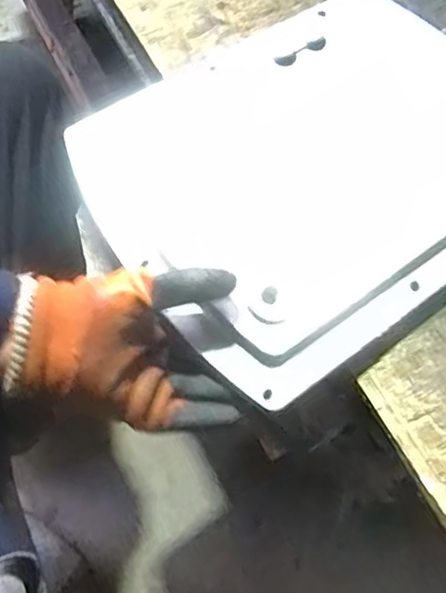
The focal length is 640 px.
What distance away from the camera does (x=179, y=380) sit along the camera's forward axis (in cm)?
44.9

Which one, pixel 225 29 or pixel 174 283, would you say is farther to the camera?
pixel 225 29

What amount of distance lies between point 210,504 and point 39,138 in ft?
1.834

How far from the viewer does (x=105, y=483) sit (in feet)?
2.804

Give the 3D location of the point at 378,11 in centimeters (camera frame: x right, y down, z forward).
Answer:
(14.5, -26.6, 58.0)

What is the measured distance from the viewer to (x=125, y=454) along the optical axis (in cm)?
86.6

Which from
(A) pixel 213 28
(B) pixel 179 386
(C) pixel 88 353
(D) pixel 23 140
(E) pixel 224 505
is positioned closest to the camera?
(C) pixel 88 353

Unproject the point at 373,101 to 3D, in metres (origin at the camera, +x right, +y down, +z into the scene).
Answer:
(0.127, -0.167, 0.538)

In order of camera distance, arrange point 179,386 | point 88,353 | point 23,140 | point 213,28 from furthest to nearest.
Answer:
point 213,28 → point 23,140 → point 179,386 → point 88,353

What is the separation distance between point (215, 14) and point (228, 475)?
1.931 ft

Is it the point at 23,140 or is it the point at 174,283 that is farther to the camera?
the point at 23,140

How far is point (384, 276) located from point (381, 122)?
0.143 meters

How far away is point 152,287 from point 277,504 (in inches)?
21.96

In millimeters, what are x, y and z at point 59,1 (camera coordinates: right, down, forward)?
(-251, -452, 915)

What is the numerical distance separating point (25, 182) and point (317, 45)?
0.279m

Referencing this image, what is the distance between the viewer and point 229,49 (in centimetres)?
55.3

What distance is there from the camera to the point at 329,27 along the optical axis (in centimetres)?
56.2

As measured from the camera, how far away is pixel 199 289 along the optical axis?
42.0 centimetres

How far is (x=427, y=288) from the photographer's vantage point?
0.489m

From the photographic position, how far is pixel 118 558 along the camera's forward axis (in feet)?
2.717

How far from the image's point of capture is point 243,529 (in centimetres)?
87.4

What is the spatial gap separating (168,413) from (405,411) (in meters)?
0.165

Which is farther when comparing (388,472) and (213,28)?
(388,472)
